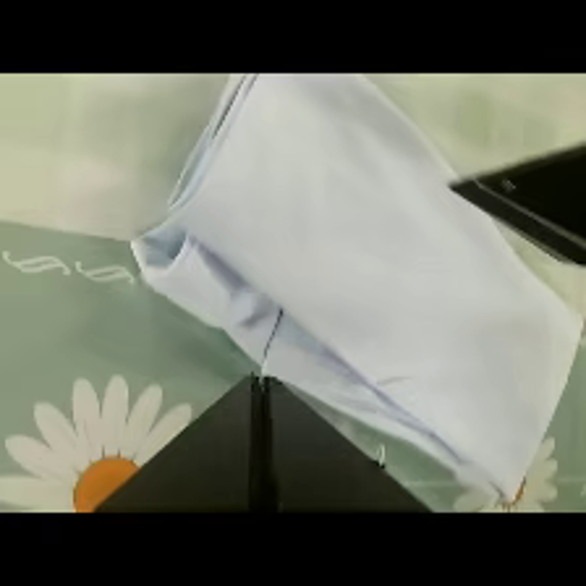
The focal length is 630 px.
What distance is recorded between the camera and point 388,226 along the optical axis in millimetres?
431

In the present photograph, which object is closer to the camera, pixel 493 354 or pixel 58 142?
pixel 58 142

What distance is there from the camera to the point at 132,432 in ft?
1.096

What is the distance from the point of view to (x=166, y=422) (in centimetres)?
34.4

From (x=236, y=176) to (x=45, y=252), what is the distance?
120 mm

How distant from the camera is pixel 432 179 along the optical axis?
454mm

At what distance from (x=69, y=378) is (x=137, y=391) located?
0.120 ft

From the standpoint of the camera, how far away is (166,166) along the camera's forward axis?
1.151ft

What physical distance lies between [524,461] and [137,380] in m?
0.319

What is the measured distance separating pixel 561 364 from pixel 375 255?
0.209 metres

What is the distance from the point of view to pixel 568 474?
0.514m

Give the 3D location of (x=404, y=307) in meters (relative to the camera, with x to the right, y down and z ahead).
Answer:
(0.091, 0.003, 0.436)

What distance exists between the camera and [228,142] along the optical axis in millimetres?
371

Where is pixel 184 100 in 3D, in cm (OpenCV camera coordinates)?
(-5.0, -11.5, 35.8)

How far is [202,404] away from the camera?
1.167 feet

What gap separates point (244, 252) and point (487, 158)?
228 mm

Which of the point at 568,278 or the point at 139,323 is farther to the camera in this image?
the point at 568,278

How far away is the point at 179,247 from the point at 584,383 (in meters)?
0.376

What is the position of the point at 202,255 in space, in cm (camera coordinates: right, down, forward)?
(-4.0, -2.8, 36.0)

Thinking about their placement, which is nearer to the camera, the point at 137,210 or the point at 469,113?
the point at 137,210

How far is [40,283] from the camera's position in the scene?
31.4 centimetres
